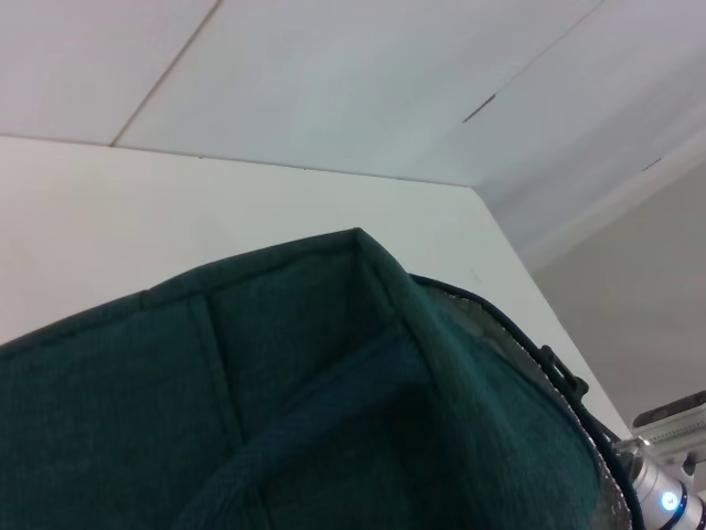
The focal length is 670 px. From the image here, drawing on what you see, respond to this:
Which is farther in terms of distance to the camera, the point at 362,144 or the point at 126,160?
the point at 362,144

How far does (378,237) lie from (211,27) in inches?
12.30

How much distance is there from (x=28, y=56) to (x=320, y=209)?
31.0 cm

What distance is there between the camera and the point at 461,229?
0.839m

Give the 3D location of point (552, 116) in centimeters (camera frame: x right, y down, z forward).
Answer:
(24.8, -18.3, 81.6)

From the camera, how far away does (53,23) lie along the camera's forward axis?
371mm

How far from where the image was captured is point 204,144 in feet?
1.788

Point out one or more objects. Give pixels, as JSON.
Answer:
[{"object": "bag", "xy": [277, 387]}]

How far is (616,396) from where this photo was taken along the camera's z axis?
5.040ft

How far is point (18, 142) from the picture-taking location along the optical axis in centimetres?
44.1

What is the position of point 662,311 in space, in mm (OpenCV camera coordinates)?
(682, 95, 1465)

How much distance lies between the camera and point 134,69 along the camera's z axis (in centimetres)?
43.1

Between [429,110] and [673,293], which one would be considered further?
[673,293]

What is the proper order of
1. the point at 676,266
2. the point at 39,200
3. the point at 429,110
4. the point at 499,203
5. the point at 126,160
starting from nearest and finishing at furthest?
the point at 39,200 < the point at 126,160 < the point at 429,110 < the point at 499,203 < the point at 676,266

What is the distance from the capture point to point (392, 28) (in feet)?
1.676

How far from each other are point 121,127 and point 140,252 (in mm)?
92

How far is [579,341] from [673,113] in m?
0.690

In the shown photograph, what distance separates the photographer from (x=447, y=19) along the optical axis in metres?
0.532
